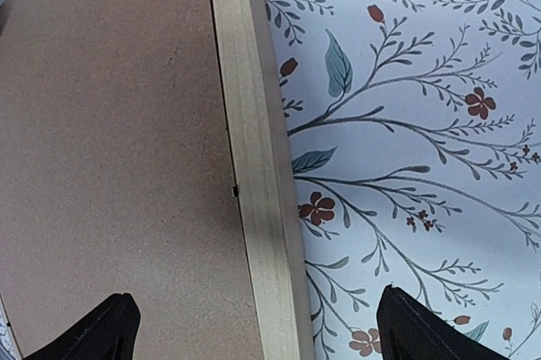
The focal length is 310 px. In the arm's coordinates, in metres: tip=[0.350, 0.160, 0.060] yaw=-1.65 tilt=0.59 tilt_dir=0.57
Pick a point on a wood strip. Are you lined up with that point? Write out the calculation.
Wood strip: at (259, 141)
Where the gripper would land: (286, 276)
Offset right in the image ≈ -0.011 m
Offset up in the image ≈ 0.058 m
Image right, in the arm's axes = (cos(yaw), sin(yaw)) = (cos(-1.65), sin(-1.65)) = (-0.079, -0.997)
Image up, in the arm's axes = (-sin(yaw), cos(yaw)) = (0.997, -0.079)
Move = offset right * image right + offset up * image up = -0.011 * (-0.079, -0.997) + 0.058 * (0.997, -0.079) = (0.059, 0.006) m
Goal = tip + move = (0.350, 0.160) + (0.059, 0.006) = (0.409, 0.166) m
Length of the move = sqrt(0.059^2 + 0.006^2) = 0.059 m
Lined up (within 0.02 m)? 0.059 >= 0.02, so no
